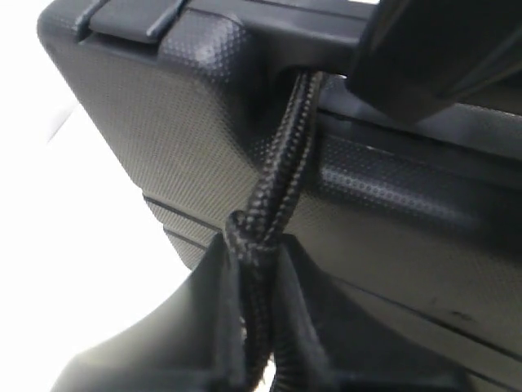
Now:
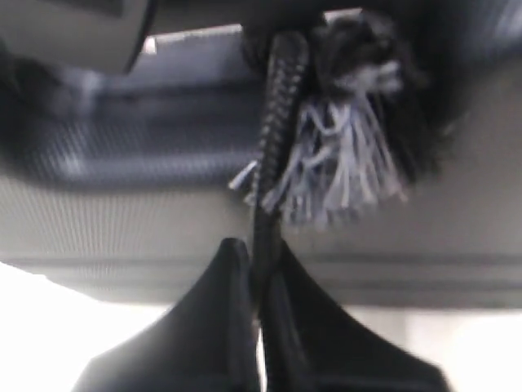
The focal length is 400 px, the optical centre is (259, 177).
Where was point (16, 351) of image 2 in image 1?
[85, 304]
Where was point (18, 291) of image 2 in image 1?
[99, 251]
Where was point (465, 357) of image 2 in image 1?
out of view
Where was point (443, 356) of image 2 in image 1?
out of view
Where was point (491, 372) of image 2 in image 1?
out of view
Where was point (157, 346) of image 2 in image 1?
on the gripper
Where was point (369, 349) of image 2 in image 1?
on the gripper
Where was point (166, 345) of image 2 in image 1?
on the gripper
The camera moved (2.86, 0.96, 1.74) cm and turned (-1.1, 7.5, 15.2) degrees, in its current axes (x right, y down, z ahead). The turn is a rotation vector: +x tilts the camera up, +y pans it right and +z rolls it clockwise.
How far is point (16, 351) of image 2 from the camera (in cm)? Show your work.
Match in image 1: (85, 304)
Lens distortion: small
With the camera's turn undone = (85, 304) rotated by (1.1, -7.5, -15.2) degrees = (63, 354)
Parallax in x = 63 - 16 = 47 px
Pixels from centre = 63 - 259 = -196 px
Depth = (focal length × move right - pixels from centre × move ahead) / parallax = (400 × 2.86 - (-196) × 1.74) / 47 = (1144 - (-341.04)) / 47 = 1485.04 / 47 = 31.6 cm
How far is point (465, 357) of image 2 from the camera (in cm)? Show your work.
Match in image 1: out of view, so can't triangulate
Depth ≈ 23.7 cm
